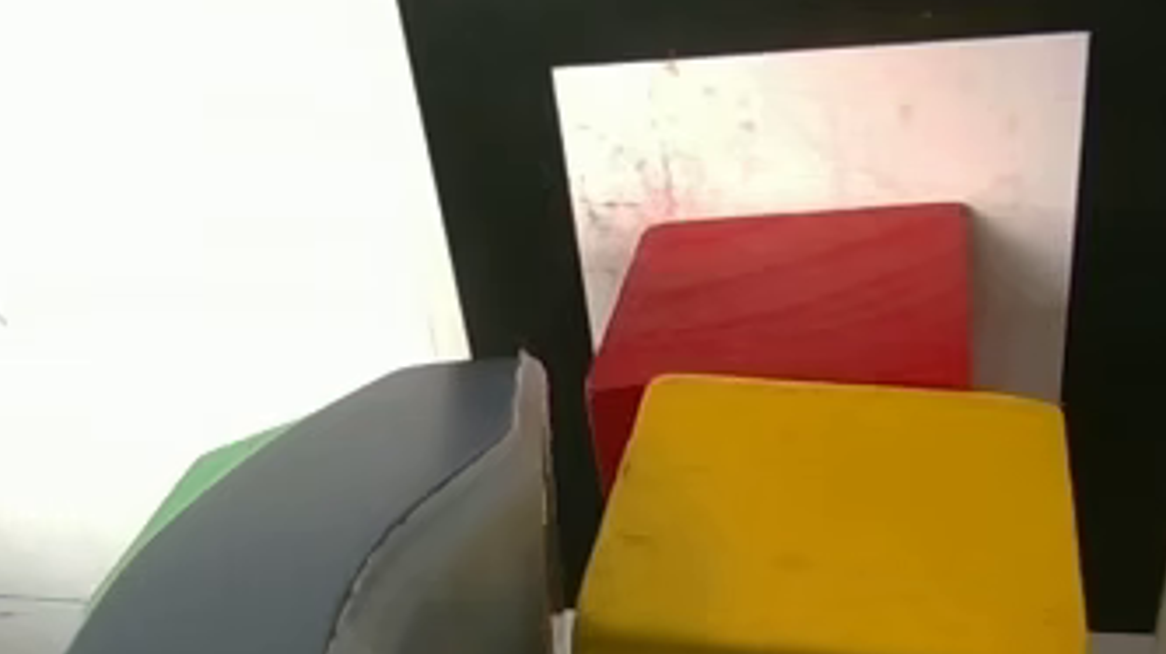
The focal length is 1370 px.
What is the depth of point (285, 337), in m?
0.20
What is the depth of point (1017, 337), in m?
0.17
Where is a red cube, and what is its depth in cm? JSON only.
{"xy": [796, 299], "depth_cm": 15.5}
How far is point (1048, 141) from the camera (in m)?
0.16
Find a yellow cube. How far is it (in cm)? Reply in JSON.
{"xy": [838, 634], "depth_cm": 10.9}
